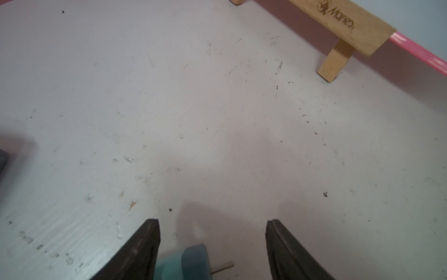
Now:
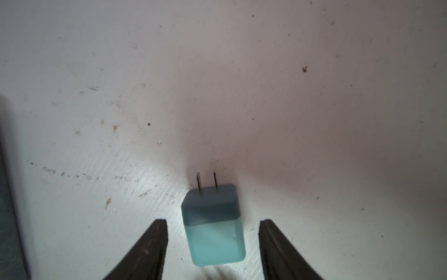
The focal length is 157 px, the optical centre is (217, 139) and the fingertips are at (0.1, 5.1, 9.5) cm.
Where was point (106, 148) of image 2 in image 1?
[112, 226]
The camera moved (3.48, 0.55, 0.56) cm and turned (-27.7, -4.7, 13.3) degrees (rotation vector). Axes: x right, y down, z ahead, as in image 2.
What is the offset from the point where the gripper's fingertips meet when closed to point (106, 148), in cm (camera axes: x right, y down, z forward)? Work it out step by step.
In image 1: (112, 226)
Lens distortion: small
With the camera's turn undone = (112, 226) rotated by (27.7, 4.7, -13.3) degrees = (154, 157)
Disparity in x = 154 - 106 = 48 px
Pixels from centre = 154 - 217 = -63 px
Depth = (focal length * move right - pixels from centre * move ahead) / disparity = (157 * 3.48 - (-63) * 0.56) / 48 = (546.36 - (-35.28)) / 48 = 581.64 / 48 = 12.1 cm
Right of the camera = (x - centre x) * depth / focal length = (106 - 217) * 12.1 / 157 = -8.6 cm
Down from the camera = (y - centre y) * depth / focal length = (148 - 139) * 12.1 / 157 = 0.7 cm
Offset = (right, down, depth) - fingertips = (-8.6, 0.7, 12.1) - (0.1, 5.1, 9.5) = (-8.7, -4.4, 2.6) cm
Between the fingers? no
